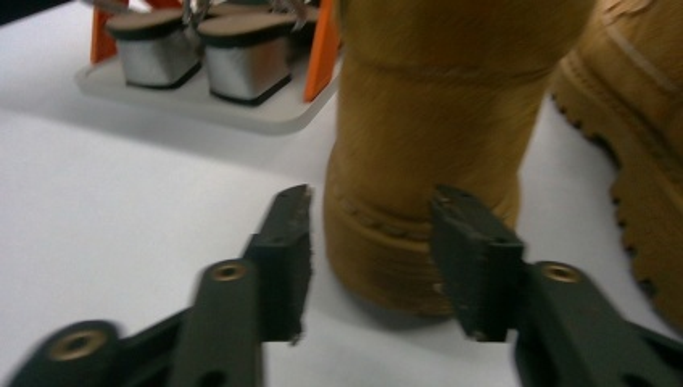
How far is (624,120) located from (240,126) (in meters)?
0.240

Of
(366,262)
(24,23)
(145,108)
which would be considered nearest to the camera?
(366,262)

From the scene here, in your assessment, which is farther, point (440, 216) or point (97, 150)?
point (97, 150)

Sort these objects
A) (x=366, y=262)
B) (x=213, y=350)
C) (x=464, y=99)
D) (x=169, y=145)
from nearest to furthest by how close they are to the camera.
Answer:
1. (x=213, y=350)
2. (x=464, y=99)
3. (x=366, y=262)
4. (x=169, y=145)

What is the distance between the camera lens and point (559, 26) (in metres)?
0.089

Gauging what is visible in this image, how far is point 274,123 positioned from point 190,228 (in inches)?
3.71

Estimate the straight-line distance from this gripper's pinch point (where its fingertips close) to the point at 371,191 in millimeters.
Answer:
15

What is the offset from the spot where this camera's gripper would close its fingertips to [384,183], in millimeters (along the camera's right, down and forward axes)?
(6, -10, 6)

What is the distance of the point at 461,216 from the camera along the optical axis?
0.081 meters

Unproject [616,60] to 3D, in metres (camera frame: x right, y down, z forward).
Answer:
(0.154, -0.074, 0.195)

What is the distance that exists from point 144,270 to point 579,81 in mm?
292

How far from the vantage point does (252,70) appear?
252 mm

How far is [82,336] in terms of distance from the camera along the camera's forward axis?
5.6cm

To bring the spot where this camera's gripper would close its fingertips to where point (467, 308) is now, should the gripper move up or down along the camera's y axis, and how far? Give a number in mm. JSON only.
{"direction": "down", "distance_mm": 19}

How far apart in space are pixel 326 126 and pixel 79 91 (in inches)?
9.61

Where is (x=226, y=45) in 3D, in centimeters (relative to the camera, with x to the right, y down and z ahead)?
(-7.8, -10.0, 23.7)

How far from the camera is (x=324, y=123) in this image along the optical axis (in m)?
0.262

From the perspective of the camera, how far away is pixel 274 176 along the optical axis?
0.734 ft

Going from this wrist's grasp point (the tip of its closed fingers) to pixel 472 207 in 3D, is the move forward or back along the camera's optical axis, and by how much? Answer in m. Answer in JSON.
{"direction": "back", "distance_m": 0.028}

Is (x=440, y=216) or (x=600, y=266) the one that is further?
(x=600, y=266)

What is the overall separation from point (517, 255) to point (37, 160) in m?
0.315

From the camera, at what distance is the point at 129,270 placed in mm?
179

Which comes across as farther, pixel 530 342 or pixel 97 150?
pixel 97 150

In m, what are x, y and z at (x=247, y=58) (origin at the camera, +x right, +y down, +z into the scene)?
(-0.066, -0.094, 0.246)

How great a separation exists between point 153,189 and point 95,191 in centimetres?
3.9

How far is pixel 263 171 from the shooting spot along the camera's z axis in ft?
0.747

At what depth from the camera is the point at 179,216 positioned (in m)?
0.204
